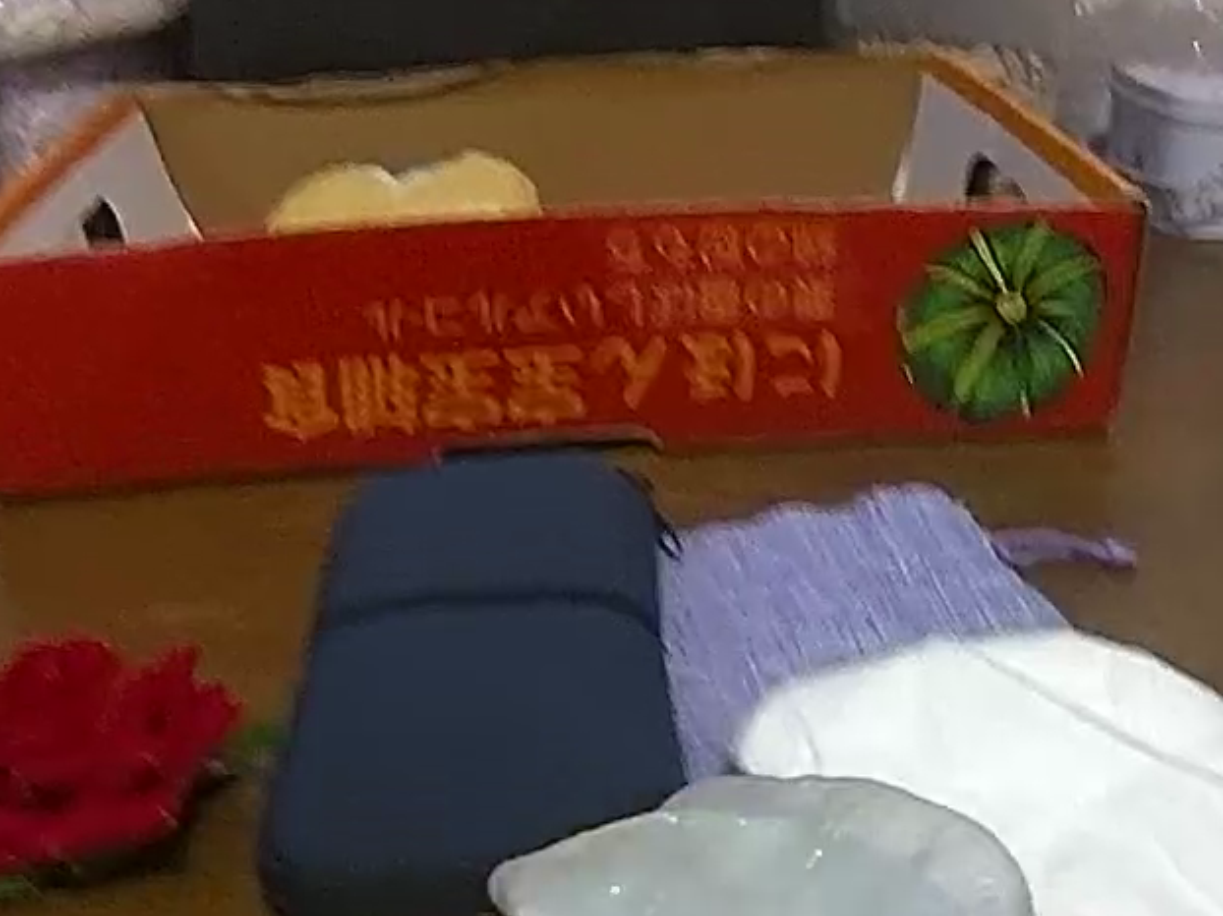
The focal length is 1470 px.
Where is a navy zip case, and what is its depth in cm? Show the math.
Position in the image: (466, 688)
Edge pixels: (286, 721), (671, 693)
Apparent size = sqrt((671 - 286)**2 + (721 - 693)**2) = 386 px
True size ~ 7.0 cm
Depth = focal length * true size / apparent size = 1470 * 7.0 / 386 = 26.7 cm
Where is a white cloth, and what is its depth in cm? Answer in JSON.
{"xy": [1072, 826], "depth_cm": 24.8}
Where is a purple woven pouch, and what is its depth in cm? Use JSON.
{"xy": [838, 592], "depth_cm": 32.9}
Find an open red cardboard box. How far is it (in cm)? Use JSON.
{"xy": [545, 337], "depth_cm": 37.8}
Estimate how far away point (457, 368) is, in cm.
37.9
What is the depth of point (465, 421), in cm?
38.9
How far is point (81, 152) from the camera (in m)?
0.458
